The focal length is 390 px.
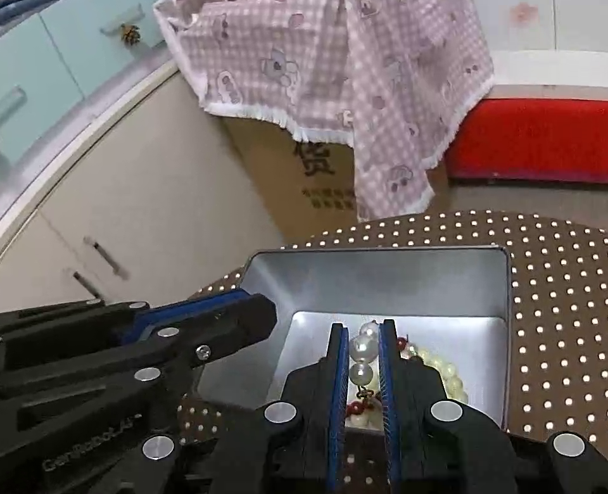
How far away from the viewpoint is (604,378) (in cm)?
15.9

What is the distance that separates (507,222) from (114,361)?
0.26 m

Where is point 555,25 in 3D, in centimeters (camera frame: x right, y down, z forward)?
(83.0, -77.0, 97.5)

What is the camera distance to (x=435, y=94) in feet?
2.81

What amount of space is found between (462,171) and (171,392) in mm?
1264

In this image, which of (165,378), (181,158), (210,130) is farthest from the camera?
(210,130)

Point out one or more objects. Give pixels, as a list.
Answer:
- pearl strand (364, 358)

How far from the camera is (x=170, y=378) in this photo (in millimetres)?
97

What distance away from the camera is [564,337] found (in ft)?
0.61

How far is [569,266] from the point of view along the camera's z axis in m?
0.21

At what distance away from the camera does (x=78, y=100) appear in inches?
28.39

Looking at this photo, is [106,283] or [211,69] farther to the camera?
[211,69]

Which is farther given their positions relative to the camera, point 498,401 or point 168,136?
point 168,136

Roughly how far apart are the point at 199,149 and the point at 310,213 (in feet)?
1.18

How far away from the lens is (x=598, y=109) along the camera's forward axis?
0.82 metres

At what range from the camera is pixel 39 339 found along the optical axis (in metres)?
0.12

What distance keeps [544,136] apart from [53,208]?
1.25 metres

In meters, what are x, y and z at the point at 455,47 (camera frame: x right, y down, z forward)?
(0.393, -0.546, 0.906)
